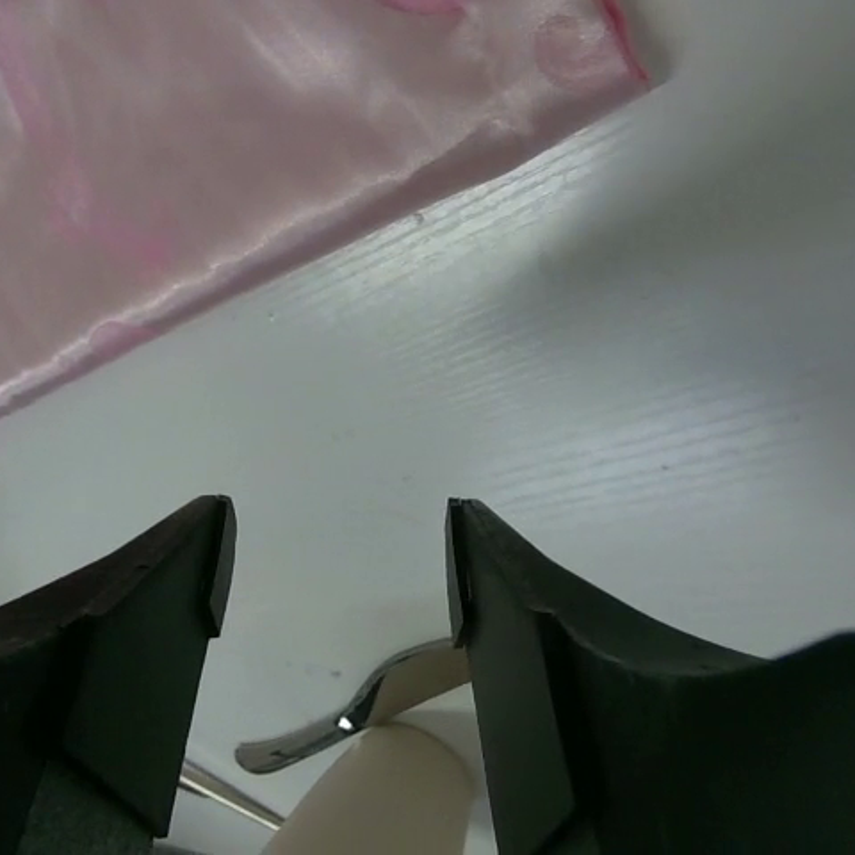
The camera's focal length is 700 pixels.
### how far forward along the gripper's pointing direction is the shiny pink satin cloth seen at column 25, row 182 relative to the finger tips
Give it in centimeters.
13.7 cm

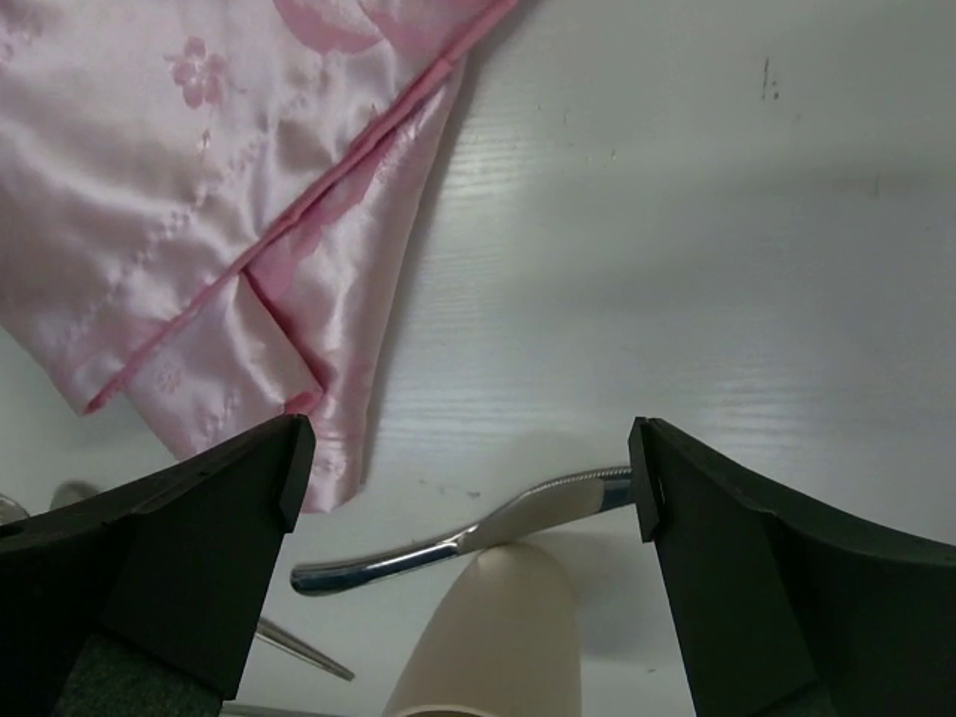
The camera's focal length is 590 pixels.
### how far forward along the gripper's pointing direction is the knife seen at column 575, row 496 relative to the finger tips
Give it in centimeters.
4.4 cm

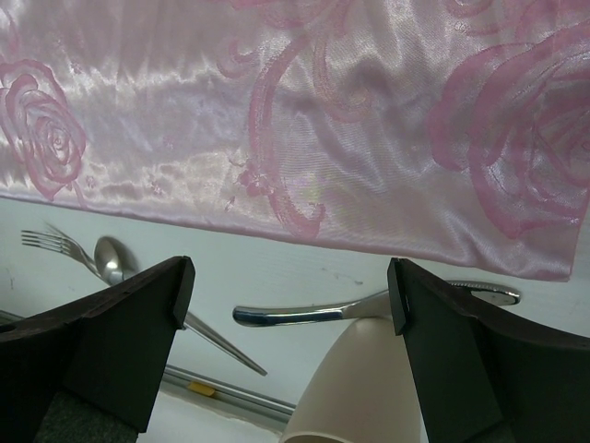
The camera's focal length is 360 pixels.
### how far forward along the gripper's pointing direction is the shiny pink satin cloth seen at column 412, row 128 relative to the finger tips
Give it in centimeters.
8.0 cm

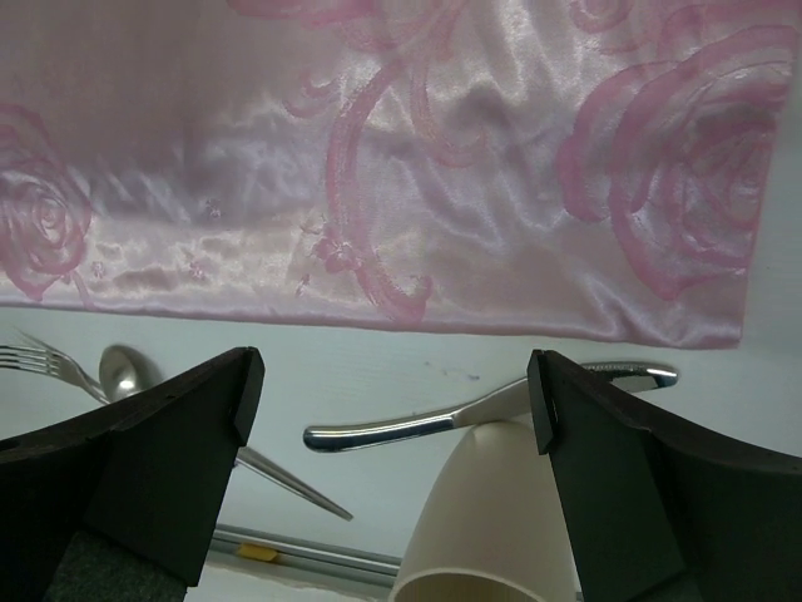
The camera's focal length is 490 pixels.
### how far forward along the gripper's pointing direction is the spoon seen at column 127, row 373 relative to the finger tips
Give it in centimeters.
9.5 cm

